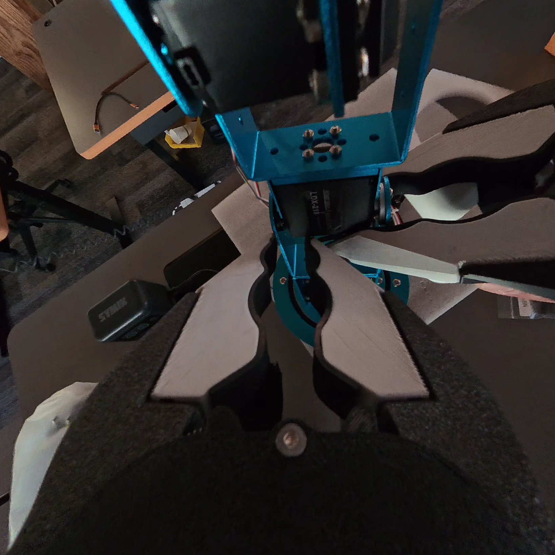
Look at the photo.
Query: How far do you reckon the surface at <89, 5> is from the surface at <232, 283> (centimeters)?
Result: 154.0 centimeters
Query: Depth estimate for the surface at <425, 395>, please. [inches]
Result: 2.5 inches
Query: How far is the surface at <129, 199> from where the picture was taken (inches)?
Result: 73.8 inches
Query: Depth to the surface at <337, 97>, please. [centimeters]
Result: 5.8 centimeters
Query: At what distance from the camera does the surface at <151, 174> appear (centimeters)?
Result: 186.6 centimeters
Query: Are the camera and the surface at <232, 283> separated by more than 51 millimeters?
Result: Yes
